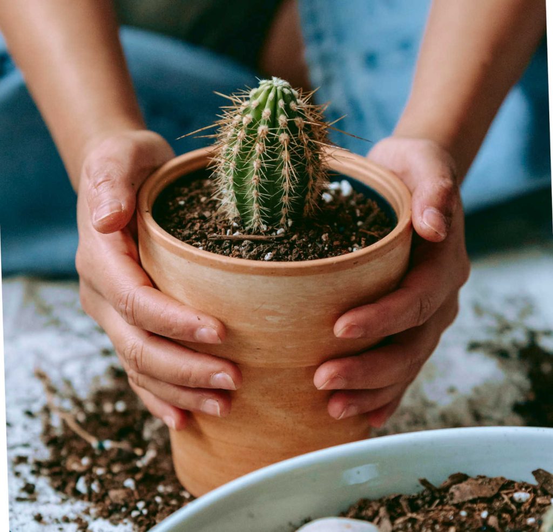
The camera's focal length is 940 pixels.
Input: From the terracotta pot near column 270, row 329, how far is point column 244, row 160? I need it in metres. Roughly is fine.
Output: 0.09 metres
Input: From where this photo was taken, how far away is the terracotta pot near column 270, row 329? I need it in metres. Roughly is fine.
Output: 0.45 metres
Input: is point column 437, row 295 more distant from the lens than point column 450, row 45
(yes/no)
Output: no
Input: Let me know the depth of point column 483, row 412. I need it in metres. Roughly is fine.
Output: 0.62 metres
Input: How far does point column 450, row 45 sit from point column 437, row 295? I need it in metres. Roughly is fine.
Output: 0.19 metres
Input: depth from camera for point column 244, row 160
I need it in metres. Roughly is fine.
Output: 0.47 metres
